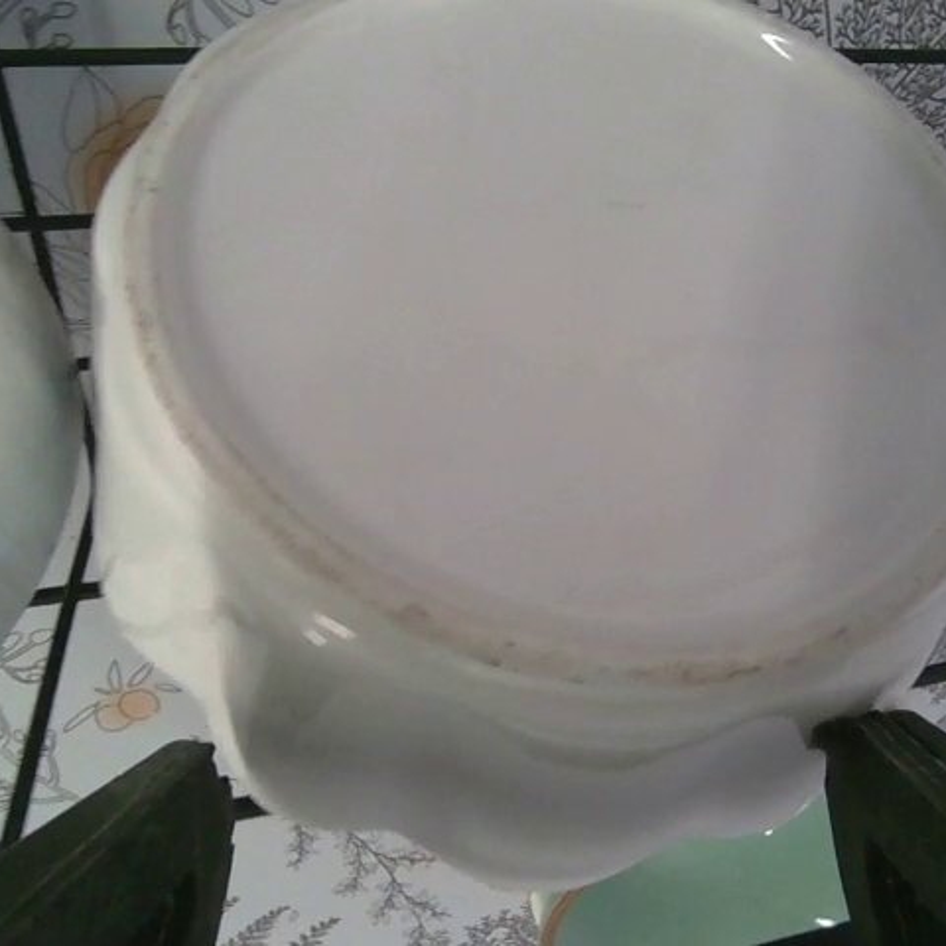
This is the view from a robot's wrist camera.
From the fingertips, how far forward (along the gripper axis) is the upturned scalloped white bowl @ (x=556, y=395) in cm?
The upturned scalloped white bowl @ (x=556, y=395) is 1.9 cm ahead.
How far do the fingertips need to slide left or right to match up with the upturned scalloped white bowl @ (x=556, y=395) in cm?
Something like 0.3 cm right.
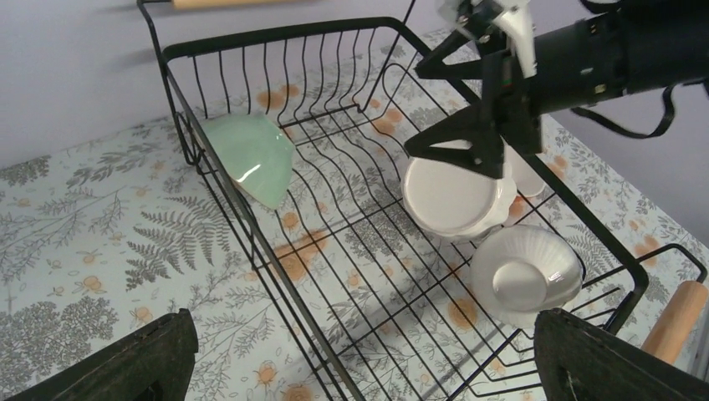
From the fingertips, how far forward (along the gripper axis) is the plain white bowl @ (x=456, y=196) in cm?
The plain white bowl @ (x=456, y=196) is 31.3 cm ahead.
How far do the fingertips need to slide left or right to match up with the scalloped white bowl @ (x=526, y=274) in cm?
Something like 16.8 cm right.
